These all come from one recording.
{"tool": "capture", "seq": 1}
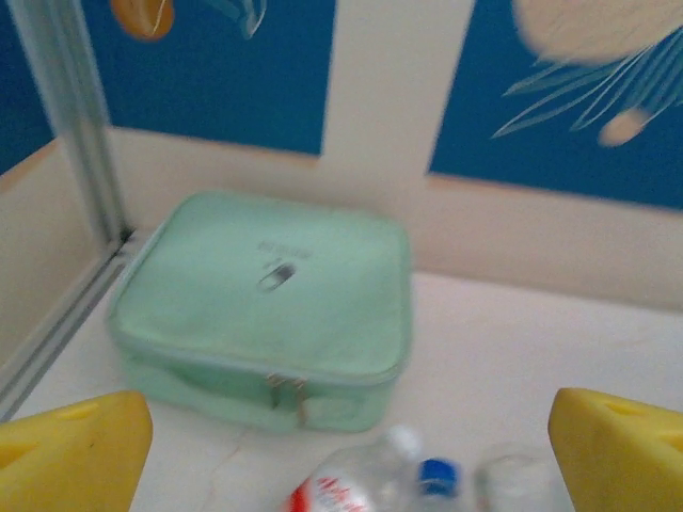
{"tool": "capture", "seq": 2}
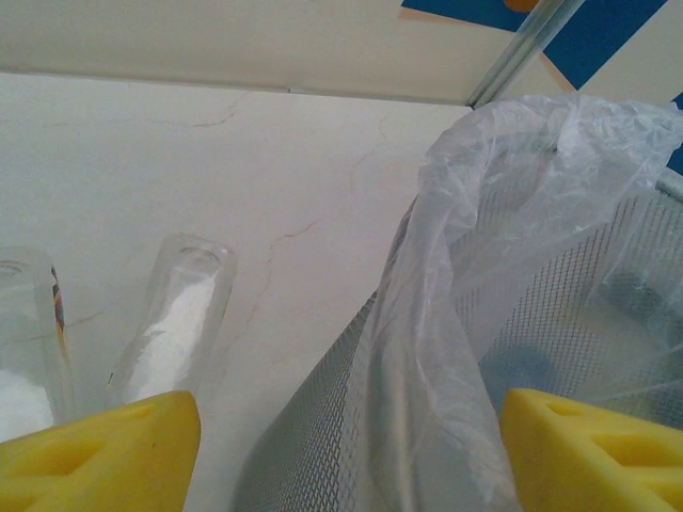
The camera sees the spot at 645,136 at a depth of 16.5 cm.
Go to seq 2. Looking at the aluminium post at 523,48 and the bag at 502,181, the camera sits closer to the bag.
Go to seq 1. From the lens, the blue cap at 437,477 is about 31.0 cm away.
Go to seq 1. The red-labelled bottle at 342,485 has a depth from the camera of 27.9 cm.
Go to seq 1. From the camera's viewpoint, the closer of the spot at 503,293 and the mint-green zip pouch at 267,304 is the mint-green zip pouch at 267,304.
